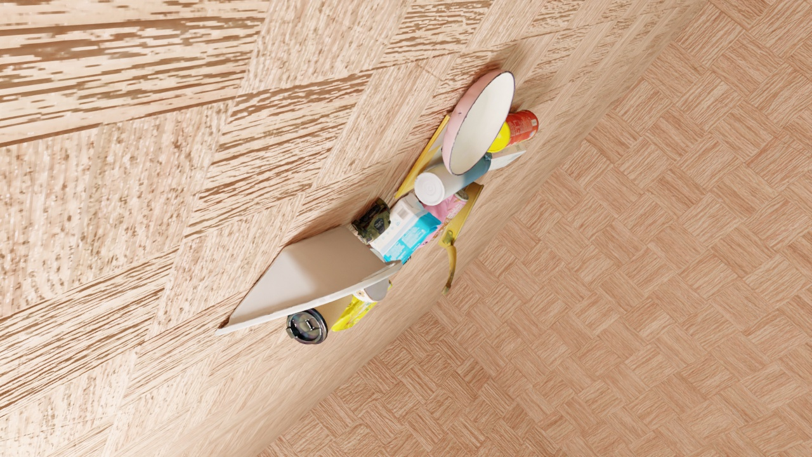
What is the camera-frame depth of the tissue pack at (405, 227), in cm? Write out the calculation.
Edge pixels: (424, 207), (379, 254)
Actual span across the line of sight ≈ 13.1 cm
Span in the image = √((424 − 379)² + (254 − 207)²) = 65 px
Focal length ≈ 580 px
Distance from the camera = focal length × actual span ÷ span in the image = 580 × 13.1 ÷ 65 = 116.9 cm
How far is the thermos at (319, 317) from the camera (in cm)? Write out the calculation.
Edge pixels: (286, 322), (353, 299)
Actual span across the line of sight ≈ 14.4 cm
Span in the image = √((353 − 286)² + (322 − 299)²) = 71 px
Distance from the camera = focal length × actual span ÷ span in the image = 580 × 14.4 ÷ 71 = 117.6 cm
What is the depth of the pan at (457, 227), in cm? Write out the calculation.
Edge pixels: (476, 183), (442, 292)
Actual span across the line of sight ≈ 28.9 cm
Span in the image = √((476 − 442)² + (292 − 183)²) = 114 px
Distance from the camera = focal length × actual span ÷ span in the image = 580 × 28.9 ÷ 114 = 147.0 cm
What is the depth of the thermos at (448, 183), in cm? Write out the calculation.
Edge pixels: (417, 198), (488, 153)
Actual span across the line of sight ≈ 16.4 cm
Span in the image = √((488 − 417)² + (198 − 153)²) = 84 px
Distance from the camera = focal length × actual span ÷ span in the image = 580 × 16.4 ÷ 84 = 113.2 cm
